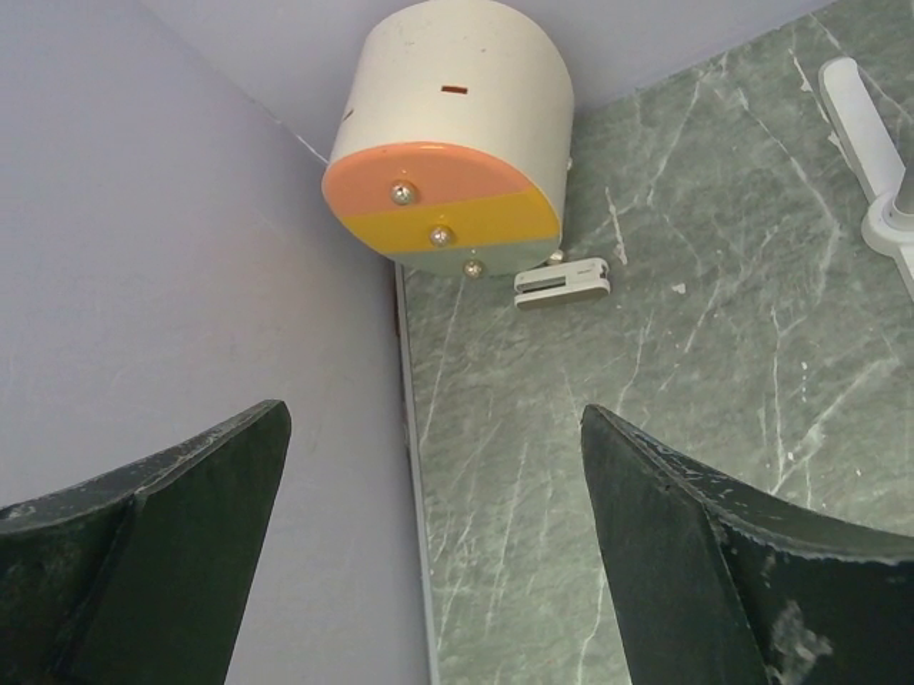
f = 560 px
Prompt: Looking at the small white clip, how wide is it?
Response: Approx. 4.3 centimetres

Prompt: From the image, estimate how long the small white clip really is.
Response: Approx. 10.0 centimetres

Prompt: I need to know which is nearer the camera, the round box or the small white clip.
Response: The round box

